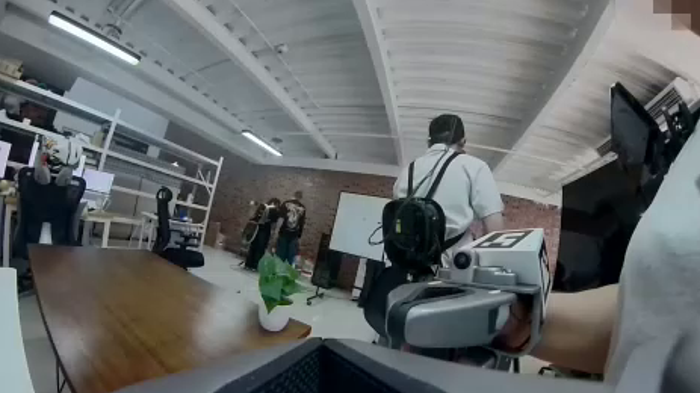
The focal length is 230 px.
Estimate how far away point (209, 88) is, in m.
3.174
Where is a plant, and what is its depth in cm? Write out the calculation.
Position in the image: (277, 277)
Opposite edges: (259, 283), (298, 283)
Size in the image = 298 - 259 = 39 px
Real size ≈ 10.2 cm
Depth = focal length × real size / size in the image = 230 × 10.2 / 39 = 60.2 cm
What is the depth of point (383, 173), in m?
4.420
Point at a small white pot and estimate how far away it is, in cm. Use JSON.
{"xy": [274, 321], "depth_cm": 61.0}
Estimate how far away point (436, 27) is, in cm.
144.2
